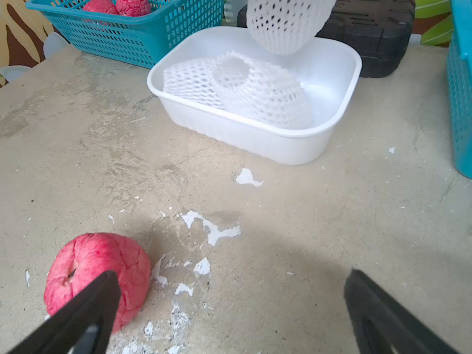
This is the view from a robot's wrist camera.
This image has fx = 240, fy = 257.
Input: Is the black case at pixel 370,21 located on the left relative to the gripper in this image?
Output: No
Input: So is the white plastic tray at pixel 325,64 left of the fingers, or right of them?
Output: right
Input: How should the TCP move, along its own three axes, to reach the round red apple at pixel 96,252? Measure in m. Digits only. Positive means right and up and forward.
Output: -0.10, -0.05, 0.06
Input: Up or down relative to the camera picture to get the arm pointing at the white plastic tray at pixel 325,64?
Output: up
